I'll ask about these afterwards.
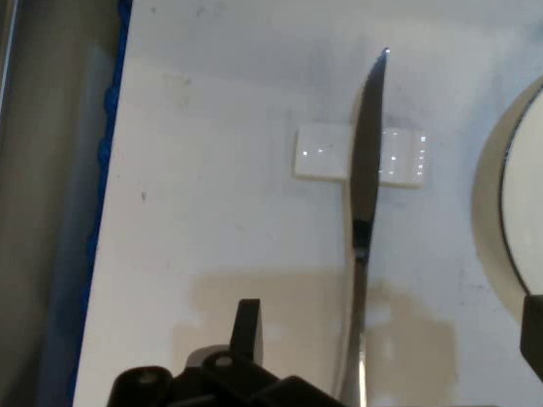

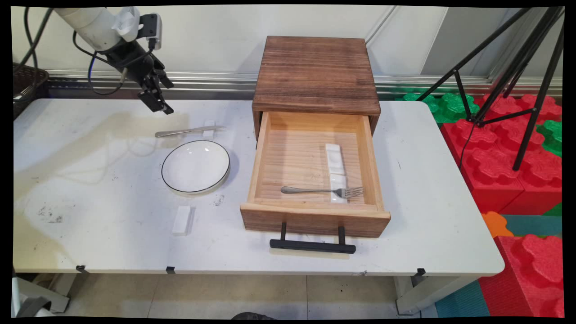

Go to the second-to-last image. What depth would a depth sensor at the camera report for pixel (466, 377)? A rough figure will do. 33 cm
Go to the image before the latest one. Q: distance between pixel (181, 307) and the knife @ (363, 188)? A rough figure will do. 14 cm
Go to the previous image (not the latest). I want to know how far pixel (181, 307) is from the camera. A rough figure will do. 37 cm
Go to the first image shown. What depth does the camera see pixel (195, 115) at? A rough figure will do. 37 cm
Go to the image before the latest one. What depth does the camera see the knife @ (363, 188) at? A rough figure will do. 33 cm
